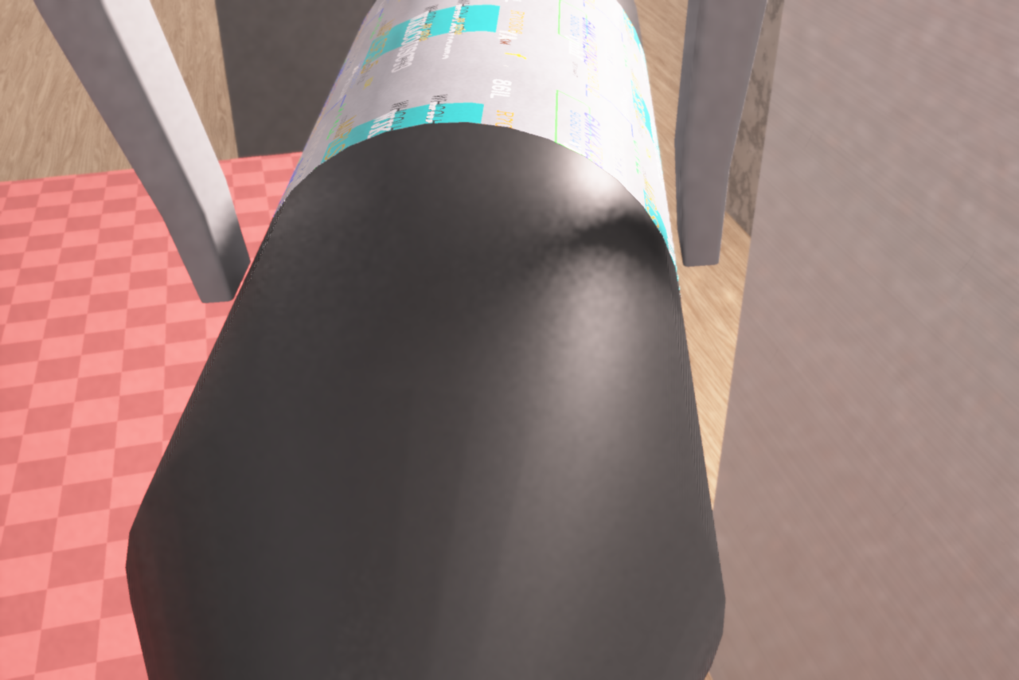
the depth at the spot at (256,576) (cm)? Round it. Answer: Approximately 12 cm
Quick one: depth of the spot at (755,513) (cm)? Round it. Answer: Approximately 119 cm
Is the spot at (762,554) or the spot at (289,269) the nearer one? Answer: The spot at (289,269)
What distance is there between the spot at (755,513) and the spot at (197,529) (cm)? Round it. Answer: Approximately 112 cm
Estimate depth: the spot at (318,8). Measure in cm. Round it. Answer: Approximately 203 cm
